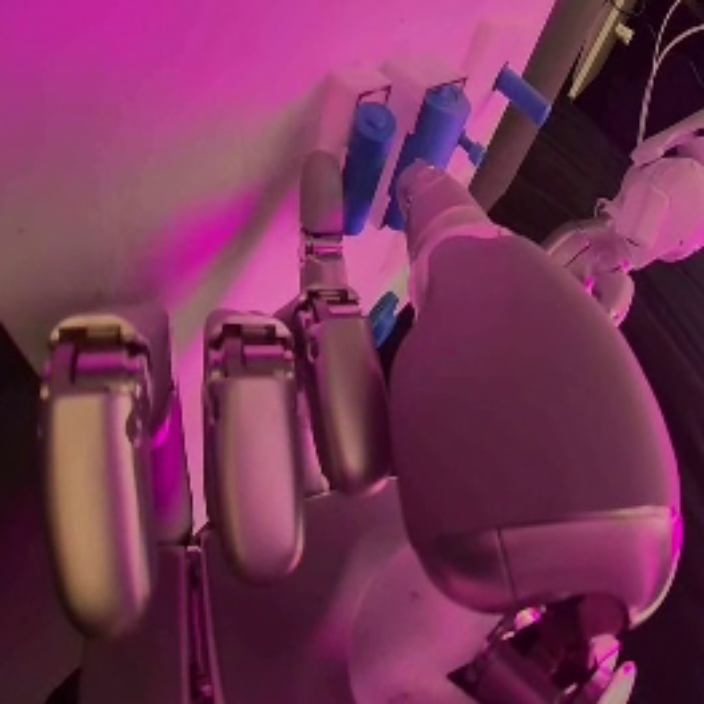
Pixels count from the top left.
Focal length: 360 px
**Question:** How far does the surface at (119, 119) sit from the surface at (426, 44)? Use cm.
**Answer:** Best guess: 13cm.

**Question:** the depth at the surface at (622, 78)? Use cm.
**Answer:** Close to 163cm.

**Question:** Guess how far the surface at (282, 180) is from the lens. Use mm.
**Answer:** I'd estimate 121mm.

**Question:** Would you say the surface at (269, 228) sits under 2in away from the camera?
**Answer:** No

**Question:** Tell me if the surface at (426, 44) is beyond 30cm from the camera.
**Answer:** No

